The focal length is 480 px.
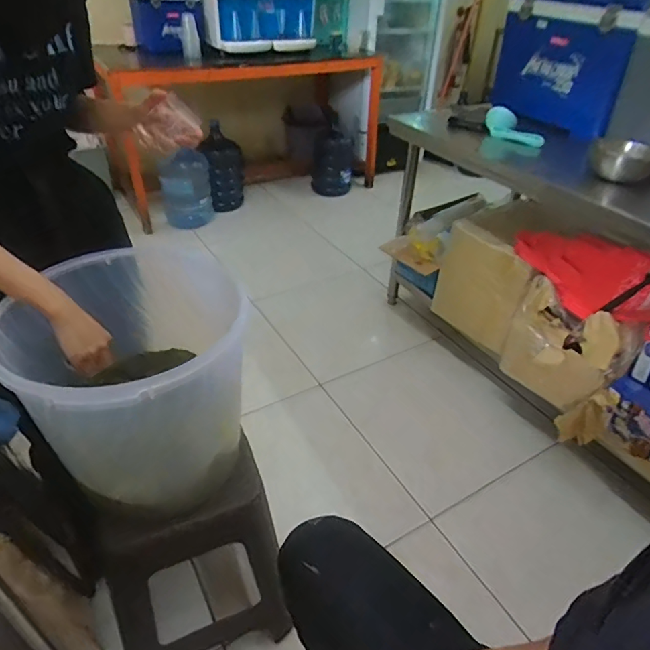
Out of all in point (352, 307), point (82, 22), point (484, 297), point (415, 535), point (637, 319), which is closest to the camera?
point (82, 22)

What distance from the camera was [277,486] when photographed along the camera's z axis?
136.2 centimetres

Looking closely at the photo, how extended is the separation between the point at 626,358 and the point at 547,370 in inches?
8.02

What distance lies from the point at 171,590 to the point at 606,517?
1164 millimetres

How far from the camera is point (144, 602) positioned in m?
0.820

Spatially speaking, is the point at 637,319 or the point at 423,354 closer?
the point at 637,319

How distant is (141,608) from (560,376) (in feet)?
3.734

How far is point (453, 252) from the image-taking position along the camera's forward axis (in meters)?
1.570

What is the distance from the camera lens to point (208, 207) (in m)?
2.790

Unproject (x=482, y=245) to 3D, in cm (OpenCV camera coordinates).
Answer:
(48.1, -24.3, 146.1)

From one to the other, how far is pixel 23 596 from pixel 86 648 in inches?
9.35

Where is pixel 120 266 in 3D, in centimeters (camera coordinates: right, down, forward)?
(-35.0, -10.0, 81.7)

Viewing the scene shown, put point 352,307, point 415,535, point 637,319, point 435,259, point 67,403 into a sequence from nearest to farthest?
point 67,403 < point 637,319 < point 415,535 < point 435,259 < point 352,307

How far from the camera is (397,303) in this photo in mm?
2157

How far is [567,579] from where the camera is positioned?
118.6 cm

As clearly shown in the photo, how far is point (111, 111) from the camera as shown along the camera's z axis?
807 millimetres

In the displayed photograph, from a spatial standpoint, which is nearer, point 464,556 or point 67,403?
point 67,403

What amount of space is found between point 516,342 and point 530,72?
112.7 centimetres

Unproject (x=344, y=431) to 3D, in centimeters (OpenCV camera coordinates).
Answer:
(6.1, 33.9, 151.4)

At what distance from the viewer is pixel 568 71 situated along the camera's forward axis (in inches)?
63.00

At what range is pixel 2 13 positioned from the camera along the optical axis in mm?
638

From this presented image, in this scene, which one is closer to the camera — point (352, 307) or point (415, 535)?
point (415, 535)

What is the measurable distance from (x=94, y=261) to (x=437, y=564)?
3.500 ft
